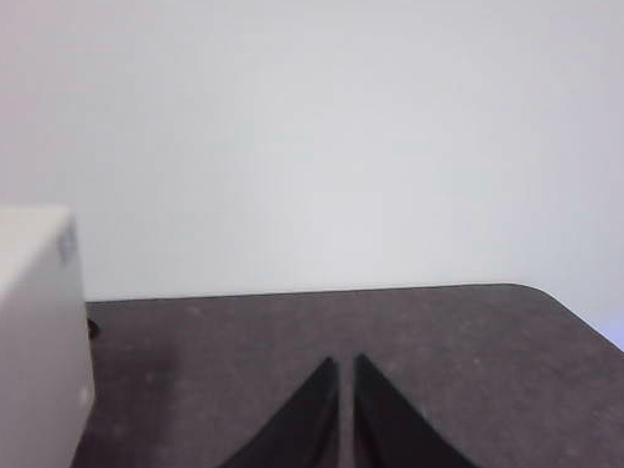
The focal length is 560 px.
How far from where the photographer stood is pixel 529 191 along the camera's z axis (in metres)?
0.750

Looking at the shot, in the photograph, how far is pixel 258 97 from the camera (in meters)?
0.665

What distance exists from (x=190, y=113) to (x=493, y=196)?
40.7cm

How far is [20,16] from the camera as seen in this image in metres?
0.607

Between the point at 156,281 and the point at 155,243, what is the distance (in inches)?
2.11

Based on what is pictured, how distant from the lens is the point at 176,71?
64.4cm

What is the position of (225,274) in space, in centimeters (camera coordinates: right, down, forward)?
(-11.3, 5.3, 74.0)

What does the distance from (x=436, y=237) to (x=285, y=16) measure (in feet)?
1.127

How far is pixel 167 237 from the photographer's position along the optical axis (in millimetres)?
713

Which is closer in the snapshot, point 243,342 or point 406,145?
point 243,342

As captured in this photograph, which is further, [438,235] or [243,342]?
[438,235]

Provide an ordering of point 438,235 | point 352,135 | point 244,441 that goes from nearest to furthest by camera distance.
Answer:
point 244,441 → point 352,135 → point 438,235

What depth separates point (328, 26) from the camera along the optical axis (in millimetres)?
648

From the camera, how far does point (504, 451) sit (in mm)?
480

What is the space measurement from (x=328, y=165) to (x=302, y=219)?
7.9cm

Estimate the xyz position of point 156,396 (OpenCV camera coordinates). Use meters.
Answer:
(-0.149, 0.157, 0.546)

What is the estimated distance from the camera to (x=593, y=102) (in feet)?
2.352

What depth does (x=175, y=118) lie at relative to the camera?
66.1cm

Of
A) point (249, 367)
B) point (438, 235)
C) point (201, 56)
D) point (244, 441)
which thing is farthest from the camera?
point (438, 235)

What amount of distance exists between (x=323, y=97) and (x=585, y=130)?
0.354 m

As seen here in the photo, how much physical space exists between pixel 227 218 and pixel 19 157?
0.241 m

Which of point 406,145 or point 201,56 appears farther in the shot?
point 406,145

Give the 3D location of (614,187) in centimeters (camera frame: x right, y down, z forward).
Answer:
(42.2, -6.5, 76.2)
